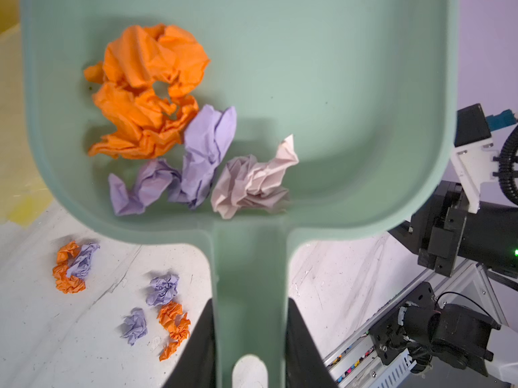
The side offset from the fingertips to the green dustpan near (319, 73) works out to 3 cm right.
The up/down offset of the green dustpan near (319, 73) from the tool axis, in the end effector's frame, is 8 cm up.
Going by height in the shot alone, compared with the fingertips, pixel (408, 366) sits lower.
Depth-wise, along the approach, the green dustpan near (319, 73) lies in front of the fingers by 4 cm.
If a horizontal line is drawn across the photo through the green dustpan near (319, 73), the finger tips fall below it.
